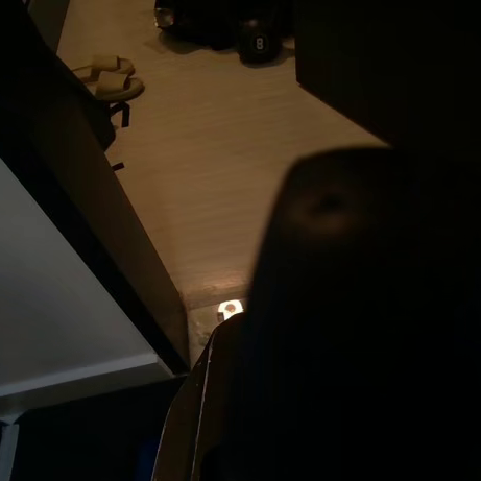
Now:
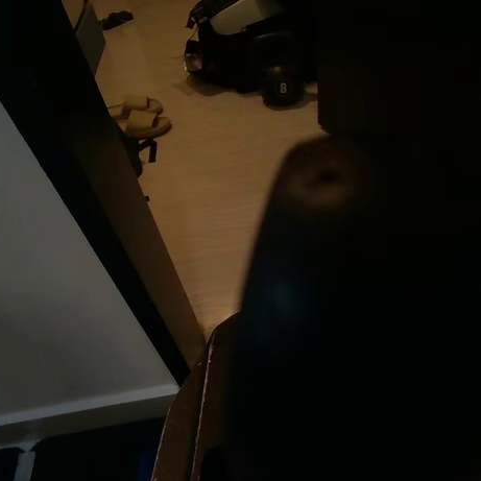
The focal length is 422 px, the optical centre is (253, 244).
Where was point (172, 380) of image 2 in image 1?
[151, 349]
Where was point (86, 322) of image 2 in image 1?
[54, 297]
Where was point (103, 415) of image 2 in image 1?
[84, 387]
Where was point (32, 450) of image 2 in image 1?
[16, 422]
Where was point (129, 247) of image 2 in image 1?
[91, 219]
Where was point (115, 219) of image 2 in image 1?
[72, 190]
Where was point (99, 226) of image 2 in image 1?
[55, 199]
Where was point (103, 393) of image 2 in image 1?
[82, 366]
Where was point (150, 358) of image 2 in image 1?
[126, 329]
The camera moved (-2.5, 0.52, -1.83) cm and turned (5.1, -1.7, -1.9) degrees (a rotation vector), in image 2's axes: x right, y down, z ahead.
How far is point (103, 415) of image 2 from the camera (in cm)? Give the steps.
Match in image 1: (84, 387)
Lens distortion: small
Without the rotation = (84, 387) rotated by (-5.1, 1.7, 1.9) degrees = (87, 423)
Parallax in x = 87 - 103 = -16 px
Pixels from centre = 87 - 253 = -166 px
Depth = (focal length * move right - pixels from centre * move ahead) / parallax = (422 * (-2.5) - (-166) * (-1.83)) / (-16) = (-1055 - 303.78) / (-16) = -1358.78 / (-16) = 84.9 cm
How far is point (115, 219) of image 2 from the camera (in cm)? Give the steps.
Match in image 1: (72, 190)
Lens distortion: small
Without the rotation = (72, 190) rotated by (-5.1, 1.7, 1.9) degrees = (89, 223)
Parallax in x = 89 - 115 = -26 px
Pixels from centre = 89 - 253 = -164 px
Depth = (focal length * move right - pixels from centre * move ahead) / parallax = (422 * (-2.5) - (-164) * (-1.83)) / (-26) = (-1055 - 300.12) / (-26) = -1355.12 / (-26) = 52.1 cm
